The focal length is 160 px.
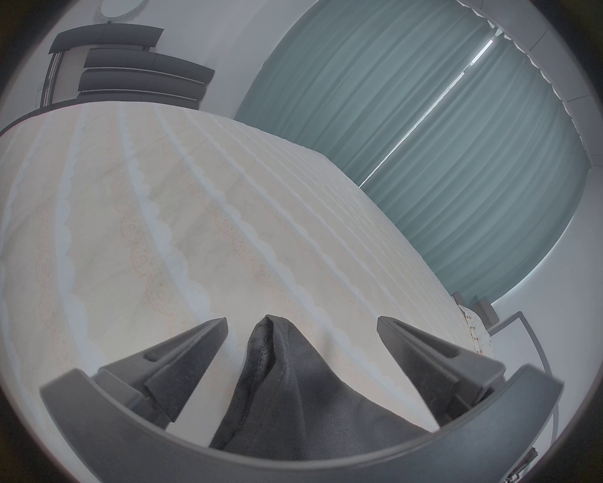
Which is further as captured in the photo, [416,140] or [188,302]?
[416,140]

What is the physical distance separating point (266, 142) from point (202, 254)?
0.437 metres

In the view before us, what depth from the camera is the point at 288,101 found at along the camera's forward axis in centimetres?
123.5

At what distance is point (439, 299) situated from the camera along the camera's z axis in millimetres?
540

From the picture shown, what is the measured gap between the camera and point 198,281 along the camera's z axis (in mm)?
102

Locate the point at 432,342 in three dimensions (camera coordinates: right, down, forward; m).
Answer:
(0.059, 0.045, 0.052)

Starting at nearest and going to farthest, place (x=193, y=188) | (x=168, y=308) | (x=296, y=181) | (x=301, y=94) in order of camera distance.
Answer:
(x=168, y=308)
(x=193, y=188)
(x=296, y=181)
(x=301, y=94)

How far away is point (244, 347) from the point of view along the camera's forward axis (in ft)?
0.300

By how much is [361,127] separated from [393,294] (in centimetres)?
129.9

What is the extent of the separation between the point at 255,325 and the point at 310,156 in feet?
2.442

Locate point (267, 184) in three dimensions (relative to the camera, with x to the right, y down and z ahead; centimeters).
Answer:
(-5.4, -9.3, 25.6)

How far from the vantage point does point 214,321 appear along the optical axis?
0.259ft

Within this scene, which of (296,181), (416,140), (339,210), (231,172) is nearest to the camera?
(231,172)

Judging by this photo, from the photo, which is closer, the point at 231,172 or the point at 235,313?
the point at 235,313

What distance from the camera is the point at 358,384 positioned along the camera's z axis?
4.46 inches

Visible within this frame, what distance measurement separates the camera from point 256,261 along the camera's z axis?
0.474 ft

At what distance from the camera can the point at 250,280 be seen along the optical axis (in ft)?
0.421

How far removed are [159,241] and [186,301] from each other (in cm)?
5.1

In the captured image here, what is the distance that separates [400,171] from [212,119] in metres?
1.237

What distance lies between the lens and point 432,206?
3.301 ft

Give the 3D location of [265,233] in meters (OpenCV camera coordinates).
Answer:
(-0.038, -0.008, 0.176)

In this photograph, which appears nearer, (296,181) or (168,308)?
(168,308)

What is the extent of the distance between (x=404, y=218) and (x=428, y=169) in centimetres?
42.6
